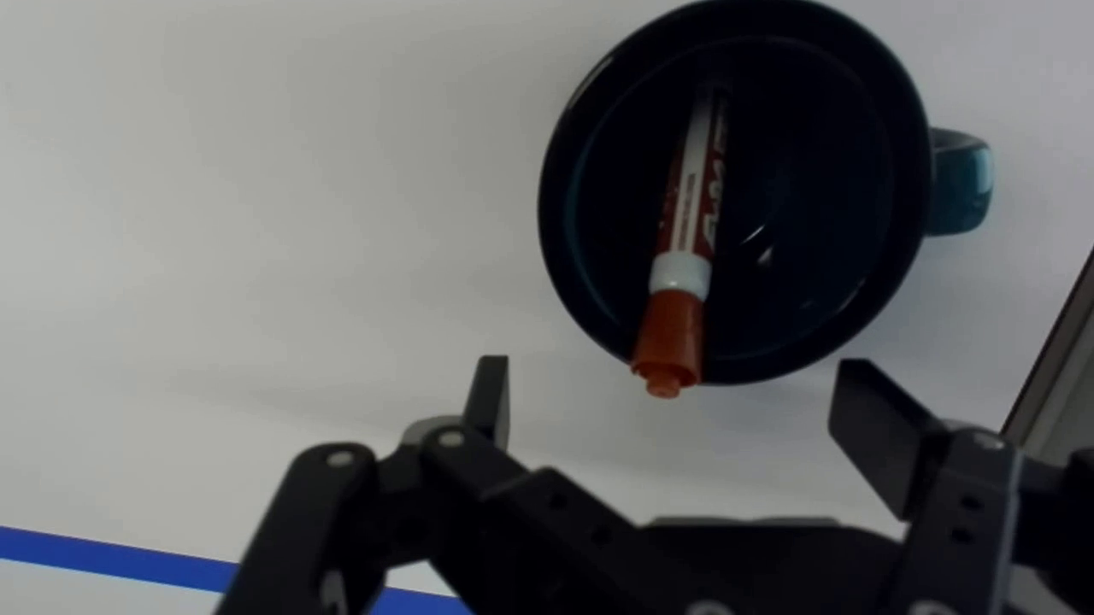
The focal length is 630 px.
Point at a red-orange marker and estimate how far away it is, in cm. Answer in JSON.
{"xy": [684, 248], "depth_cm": 17.8}
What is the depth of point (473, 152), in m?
0.252
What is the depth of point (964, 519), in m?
0.088
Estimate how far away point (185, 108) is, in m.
0.250
